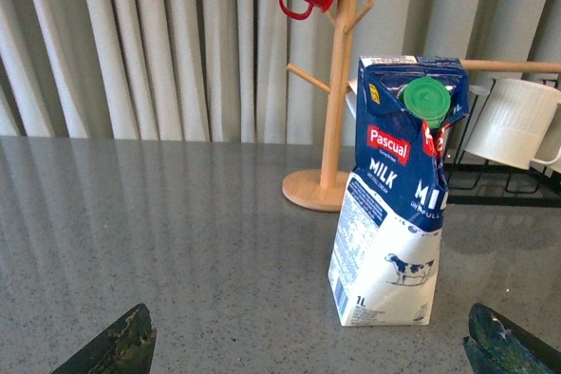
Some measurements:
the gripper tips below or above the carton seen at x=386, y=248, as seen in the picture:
Below.
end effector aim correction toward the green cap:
90 mm to the right and 22 mm up.
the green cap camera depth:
237 mm.
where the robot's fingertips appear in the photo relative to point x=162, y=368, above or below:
Above.
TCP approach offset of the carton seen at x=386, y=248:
146 mm.
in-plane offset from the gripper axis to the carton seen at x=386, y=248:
74 mm to the right and 75 mm down.
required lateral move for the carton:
Right.
